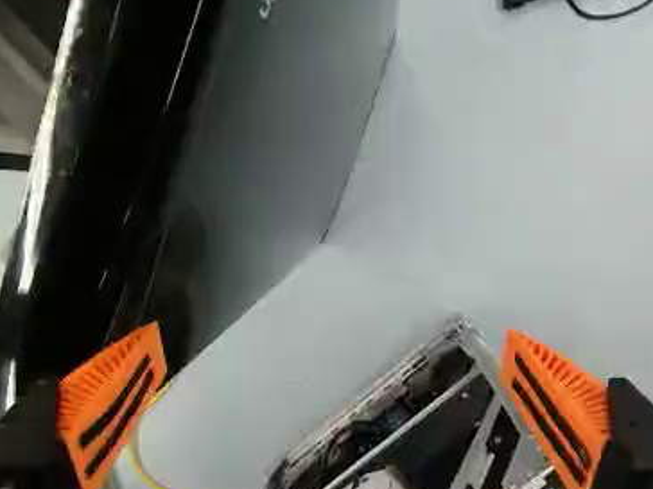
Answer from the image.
Input: Could you estimate how far the spot at pixel [320, 464] is from the camera? Roughly is fine.
Output: 89 cm
Input: Depth reading at the spot at pixel [565, 251]? Roughly is fine.
Output: 89 cm
Input: Where along the depth axis is the spot at pixel [549, 223], counting from the camera? Roughly is fine.
Output: 89 cm
Input: Using depth, how far is the spot at pixel [549, 223] from the spot at pixel [524, 97]? Roughly is fine.
Output: 26 cm
Input: What distance is the spot at pixel [278, 411] from the camera at? Roughly is fine.
Output: 99 cm
